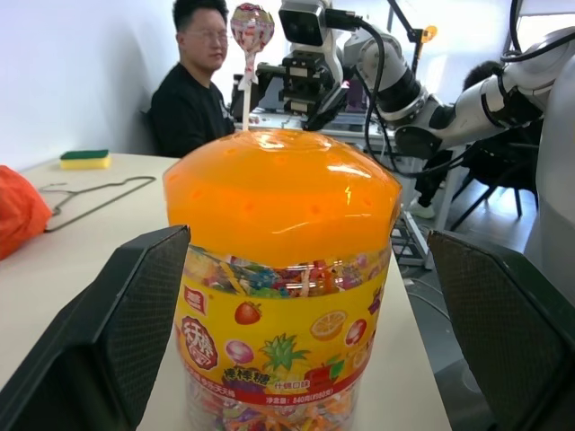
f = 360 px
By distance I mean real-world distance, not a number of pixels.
Measure point [189, 73] to point [546, 75], straight line.
Answer: 43 inches
Measure point [552, 336] to point [214, 206], straight line.
Answer: 5 inches
Measure point [70, 205] to point [357, 303], straight line.
Answer: 24 inches
Quick one: depth of point [357, 303]?
Answer: 7 inches
Depth to point [70, 205], please.
Answer: 24 inches
Find the depth of point [183, 61].
Answer: 46 inches
Guess how far point [546, 75] is from the lens.
Answer: 14 inches
Measure how much further back point [214, 206] is relative to point [552, 336].
Answer: 4 inches
